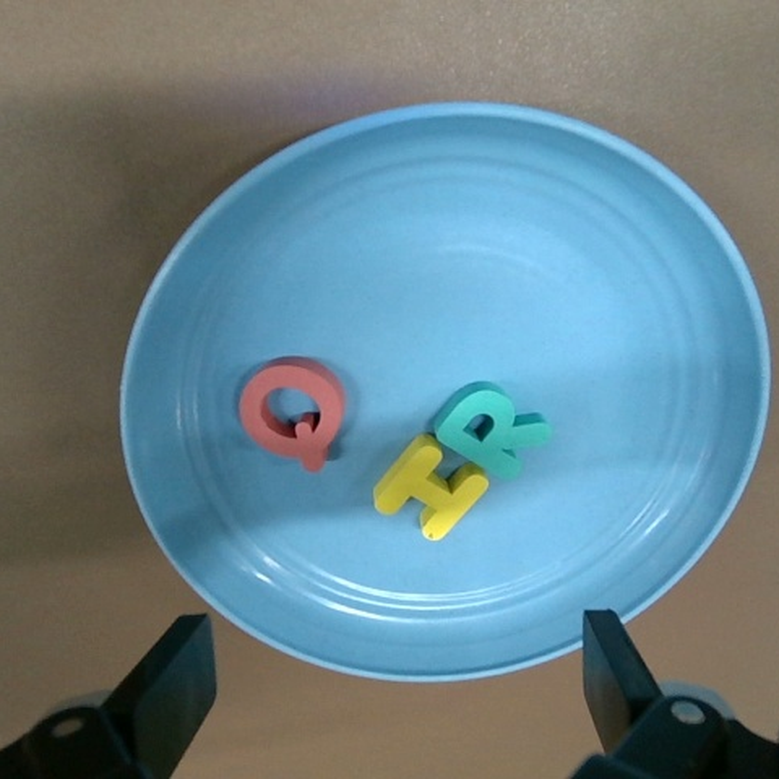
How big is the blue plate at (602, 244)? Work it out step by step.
True span ~ 18.8 cm
Edges: (120, 392), (770, 392)
Apparent span = 770 - 120 = 650 px
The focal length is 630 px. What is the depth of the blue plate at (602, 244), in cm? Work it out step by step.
Depth = focal length * true span / apparent span = 630 * 18.8 / 650 = 18.2 cm
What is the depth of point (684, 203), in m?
0.17
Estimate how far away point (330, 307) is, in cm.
18.9
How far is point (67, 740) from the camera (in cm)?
9.9
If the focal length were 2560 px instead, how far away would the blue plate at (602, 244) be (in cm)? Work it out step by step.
Depth = focal length * true span / apparent span = 2560 * 18.8 / 650 = 74.0 cm
